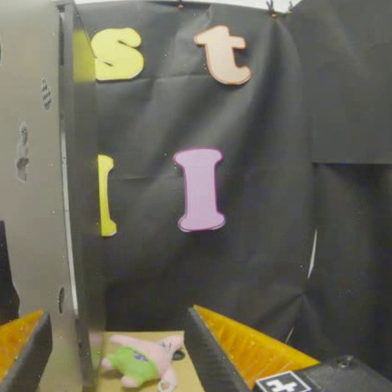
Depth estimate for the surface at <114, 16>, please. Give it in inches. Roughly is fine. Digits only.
34
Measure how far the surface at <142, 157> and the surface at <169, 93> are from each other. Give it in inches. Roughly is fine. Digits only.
10
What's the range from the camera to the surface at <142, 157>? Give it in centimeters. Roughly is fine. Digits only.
91
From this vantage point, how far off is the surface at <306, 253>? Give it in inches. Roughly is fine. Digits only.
39
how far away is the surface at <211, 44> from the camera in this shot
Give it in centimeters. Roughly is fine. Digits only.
90
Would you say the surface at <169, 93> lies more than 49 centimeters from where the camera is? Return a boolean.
true
